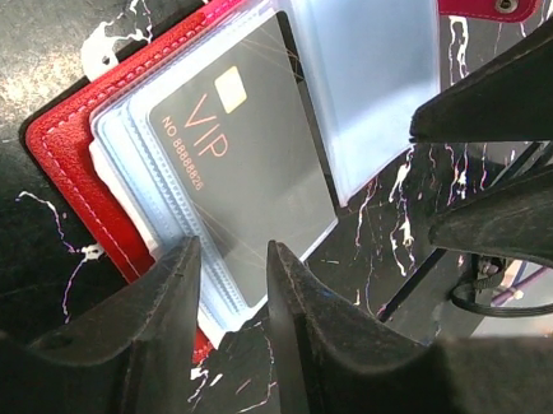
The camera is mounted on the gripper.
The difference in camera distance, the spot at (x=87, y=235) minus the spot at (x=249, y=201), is -26 millimetres.
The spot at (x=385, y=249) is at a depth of 270 millimetres.
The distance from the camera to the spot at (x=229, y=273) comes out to 164 millimetres.
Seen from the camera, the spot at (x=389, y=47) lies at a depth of 187 millimetres.
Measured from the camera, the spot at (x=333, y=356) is 65 millimetres away.
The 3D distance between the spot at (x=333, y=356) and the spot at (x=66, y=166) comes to 85 millimetres.
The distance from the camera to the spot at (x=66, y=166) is 119 millimetres.
